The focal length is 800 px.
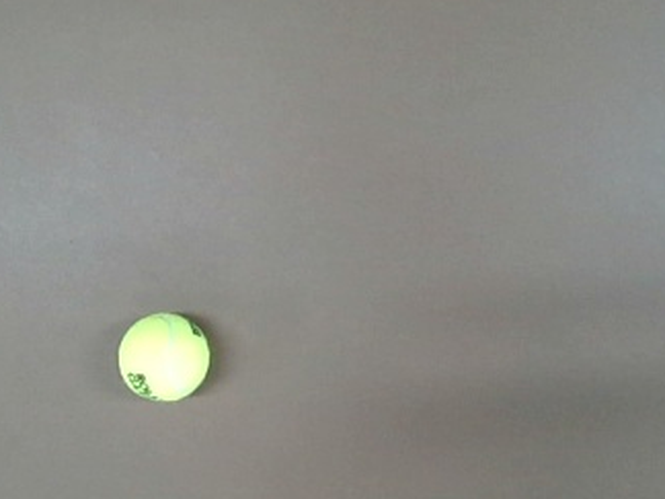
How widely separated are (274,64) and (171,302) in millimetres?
203

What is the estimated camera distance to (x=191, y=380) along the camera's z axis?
23.13 inches

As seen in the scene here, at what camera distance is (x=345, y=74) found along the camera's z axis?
0.631 meters

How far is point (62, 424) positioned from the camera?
2.051 ft

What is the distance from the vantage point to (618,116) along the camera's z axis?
2.095 feet

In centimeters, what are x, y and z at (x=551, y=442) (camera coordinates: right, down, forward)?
(17.6, 15.7, 64.1)

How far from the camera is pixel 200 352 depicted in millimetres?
590

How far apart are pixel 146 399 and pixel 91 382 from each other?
46 millimetres

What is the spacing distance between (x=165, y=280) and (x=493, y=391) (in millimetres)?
277

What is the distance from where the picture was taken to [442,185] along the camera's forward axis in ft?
2.081

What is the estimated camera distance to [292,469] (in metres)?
0.633

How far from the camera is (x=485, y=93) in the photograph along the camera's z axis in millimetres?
635

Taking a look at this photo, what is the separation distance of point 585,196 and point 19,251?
451 mm

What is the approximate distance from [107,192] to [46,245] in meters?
0.065

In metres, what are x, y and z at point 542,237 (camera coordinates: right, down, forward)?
(0.166, -0.009, 0.638)

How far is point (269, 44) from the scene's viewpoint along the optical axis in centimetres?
62.8

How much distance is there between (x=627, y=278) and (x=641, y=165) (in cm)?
9.0

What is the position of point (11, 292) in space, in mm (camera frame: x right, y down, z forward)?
(-256, 34, 622)
